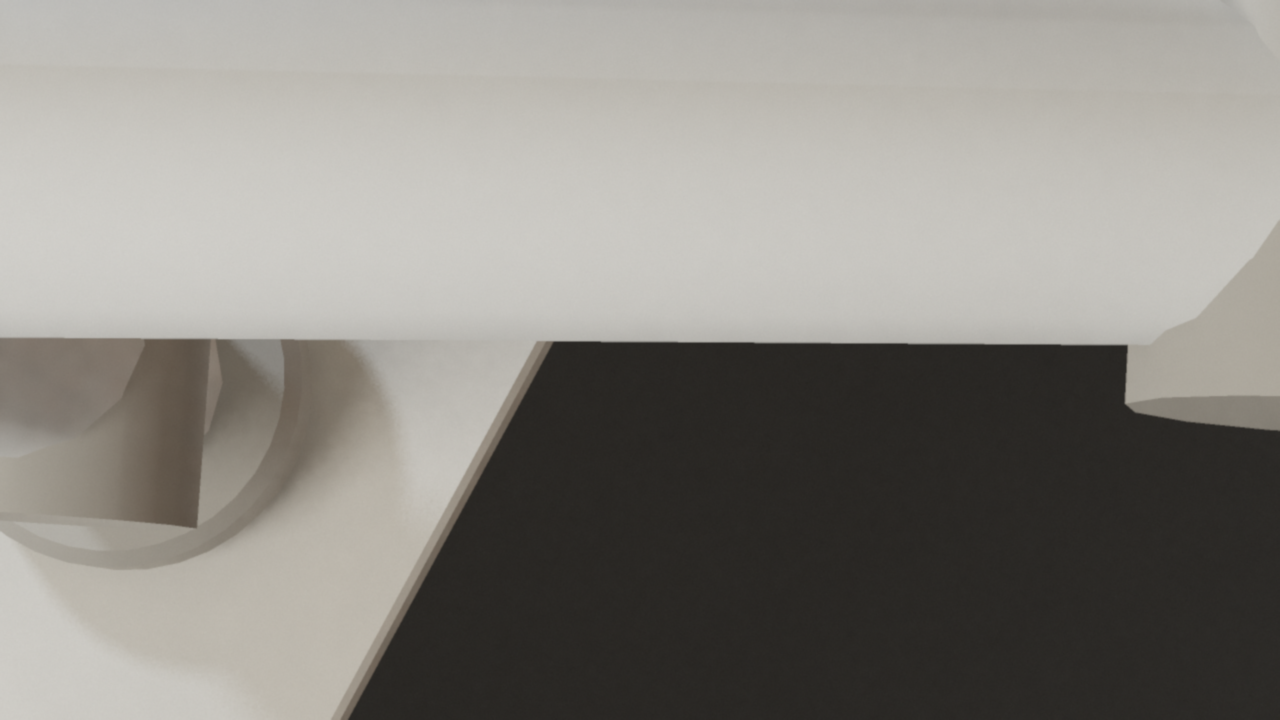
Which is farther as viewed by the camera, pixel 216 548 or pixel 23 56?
pixel 216 548

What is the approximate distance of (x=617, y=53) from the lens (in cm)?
49.0

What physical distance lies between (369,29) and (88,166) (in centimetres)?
4.4

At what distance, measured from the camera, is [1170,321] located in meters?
0.520

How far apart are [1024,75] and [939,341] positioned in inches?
1.73

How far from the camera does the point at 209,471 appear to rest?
2.842 ft

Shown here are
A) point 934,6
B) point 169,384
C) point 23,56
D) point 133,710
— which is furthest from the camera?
point 133,710

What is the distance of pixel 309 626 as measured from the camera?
0.898m

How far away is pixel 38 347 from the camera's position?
680mm

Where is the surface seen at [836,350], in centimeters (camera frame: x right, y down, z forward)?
(9.6, -0.5, 171.0)

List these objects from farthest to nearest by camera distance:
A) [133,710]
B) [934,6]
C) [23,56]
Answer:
[133,710] → [934,6] → [23,56]

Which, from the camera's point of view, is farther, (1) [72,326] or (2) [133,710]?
(2) [133,710]

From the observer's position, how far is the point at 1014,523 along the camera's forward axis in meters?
1.702

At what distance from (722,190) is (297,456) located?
1.378ft

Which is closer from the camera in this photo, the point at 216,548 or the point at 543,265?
the point at 543,265

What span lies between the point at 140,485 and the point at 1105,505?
3.312 ft

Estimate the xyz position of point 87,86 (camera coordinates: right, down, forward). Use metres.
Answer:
(-0.074, -0.037, 0.471)

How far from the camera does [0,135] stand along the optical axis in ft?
1.533

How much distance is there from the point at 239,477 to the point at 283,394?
2.3 cm

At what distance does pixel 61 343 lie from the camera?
2.276 ft

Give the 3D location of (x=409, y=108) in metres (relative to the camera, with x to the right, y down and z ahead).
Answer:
(-0.032, -0.034, 0.480)

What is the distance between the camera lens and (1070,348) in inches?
67.30
